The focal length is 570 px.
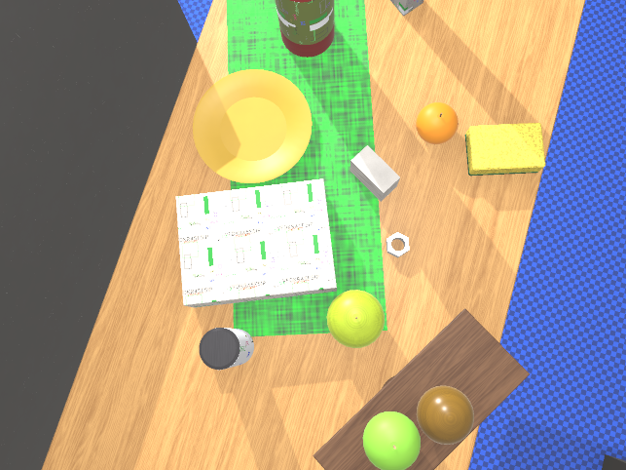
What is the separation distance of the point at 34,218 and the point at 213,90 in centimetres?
48.3

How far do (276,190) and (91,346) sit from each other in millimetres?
370

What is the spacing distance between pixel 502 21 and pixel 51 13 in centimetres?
76.7

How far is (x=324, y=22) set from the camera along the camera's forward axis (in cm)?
85.0

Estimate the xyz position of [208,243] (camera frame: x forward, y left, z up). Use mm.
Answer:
(819, 150, -12)

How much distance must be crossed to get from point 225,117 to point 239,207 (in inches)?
6.92

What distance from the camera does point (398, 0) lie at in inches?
36.08

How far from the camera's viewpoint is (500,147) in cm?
85.7

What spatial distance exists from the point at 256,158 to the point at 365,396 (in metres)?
0.40

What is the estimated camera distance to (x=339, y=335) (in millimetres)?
789

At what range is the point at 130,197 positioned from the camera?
1522mm

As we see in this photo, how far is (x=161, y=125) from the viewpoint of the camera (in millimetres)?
1579

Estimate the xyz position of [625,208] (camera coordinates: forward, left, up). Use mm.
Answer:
(1805, -985, 84)

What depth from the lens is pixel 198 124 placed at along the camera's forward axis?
90.0 centimetres

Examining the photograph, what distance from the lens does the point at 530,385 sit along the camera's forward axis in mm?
1721

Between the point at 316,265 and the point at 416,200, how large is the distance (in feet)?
0.65

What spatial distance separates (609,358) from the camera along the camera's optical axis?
1726 mm

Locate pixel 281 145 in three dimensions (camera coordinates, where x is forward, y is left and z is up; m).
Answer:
(0.901, 0.050, 0.141)
